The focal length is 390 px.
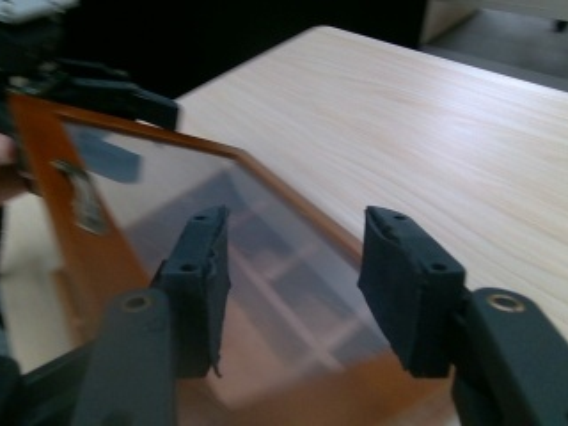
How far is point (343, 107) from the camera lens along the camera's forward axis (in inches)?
19.44

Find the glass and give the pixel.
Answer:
(180,196)

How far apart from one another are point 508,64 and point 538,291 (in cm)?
180.6

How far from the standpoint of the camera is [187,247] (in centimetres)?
8.0

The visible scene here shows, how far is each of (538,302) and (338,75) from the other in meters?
0.387

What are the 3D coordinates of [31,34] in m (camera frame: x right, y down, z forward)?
(-0.172, -0.122, 0.251)

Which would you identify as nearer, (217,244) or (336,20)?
(217,244)

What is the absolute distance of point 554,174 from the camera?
36.3cm

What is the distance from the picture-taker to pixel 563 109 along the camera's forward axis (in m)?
0.422

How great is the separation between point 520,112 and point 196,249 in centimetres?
45.9

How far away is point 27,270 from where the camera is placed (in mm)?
394

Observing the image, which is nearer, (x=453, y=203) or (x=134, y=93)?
(x=134, y=93)

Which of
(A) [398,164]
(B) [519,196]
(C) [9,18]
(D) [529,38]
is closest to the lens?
(C) [9,18]

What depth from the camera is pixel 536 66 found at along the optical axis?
170.8cm

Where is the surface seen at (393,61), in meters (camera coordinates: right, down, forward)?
(0.153, -0.214, 0.552)

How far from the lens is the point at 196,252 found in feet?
0.256

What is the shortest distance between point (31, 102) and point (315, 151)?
0.285 m

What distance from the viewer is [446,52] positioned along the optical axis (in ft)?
6.134
